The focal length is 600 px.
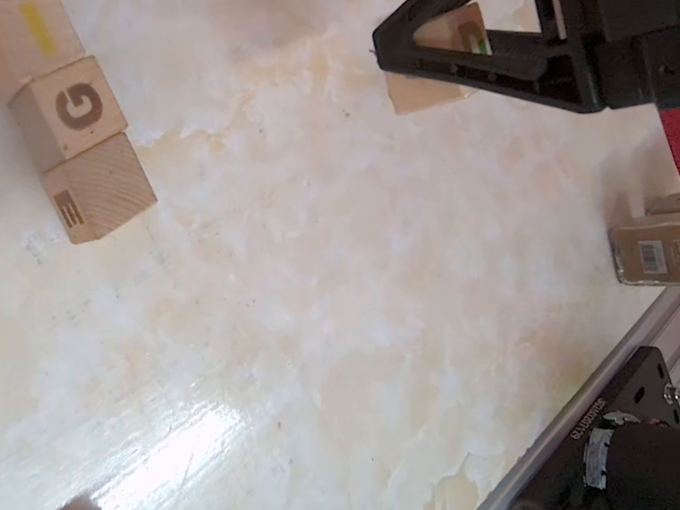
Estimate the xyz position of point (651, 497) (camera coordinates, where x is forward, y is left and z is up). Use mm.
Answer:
(429, -175, -132)

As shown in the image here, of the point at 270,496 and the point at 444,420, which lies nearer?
the point at 270,496

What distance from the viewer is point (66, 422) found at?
22.5 centimetres

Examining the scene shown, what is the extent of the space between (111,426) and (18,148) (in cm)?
11.3

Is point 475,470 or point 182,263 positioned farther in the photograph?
point 475,470

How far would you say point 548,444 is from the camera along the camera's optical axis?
441 mm

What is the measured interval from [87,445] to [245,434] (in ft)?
0.25

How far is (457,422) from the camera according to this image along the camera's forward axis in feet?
1.25

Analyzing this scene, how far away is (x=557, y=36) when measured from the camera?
182 millimetres

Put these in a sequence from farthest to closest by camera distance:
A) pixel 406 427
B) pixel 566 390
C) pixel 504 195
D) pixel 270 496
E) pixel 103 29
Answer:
pixel 566 390
pixel 504 195
pixel 406 427
pixel 270 496
pixel 103 29

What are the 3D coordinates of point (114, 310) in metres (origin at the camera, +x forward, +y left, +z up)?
(0.240, 0.095, -0.022)

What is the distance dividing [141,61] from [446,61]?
131mm

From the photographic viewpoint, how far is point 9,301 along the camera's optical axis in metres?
0.21

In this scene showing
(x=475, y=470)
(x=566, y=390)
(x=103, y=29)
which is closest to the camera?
(x=103, y=29)

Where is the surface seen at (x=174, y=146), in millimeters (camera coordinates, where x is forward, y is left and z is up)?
(262, 76, 46)

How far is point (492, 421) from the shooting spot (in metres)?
0.40

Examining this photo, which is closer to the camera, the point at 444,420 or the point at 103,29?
the point at 103,29

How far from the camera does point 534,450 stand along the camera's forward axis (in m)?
0.43

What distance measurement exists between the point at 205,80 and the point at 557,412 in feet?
1.03

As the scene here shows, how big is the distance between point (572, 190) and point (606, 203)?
0.04 meters

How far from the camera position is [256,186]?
0.962 feet

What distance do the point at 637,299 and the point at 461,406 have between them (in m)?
0.22

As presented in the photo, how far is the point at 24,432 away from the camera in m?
0.21
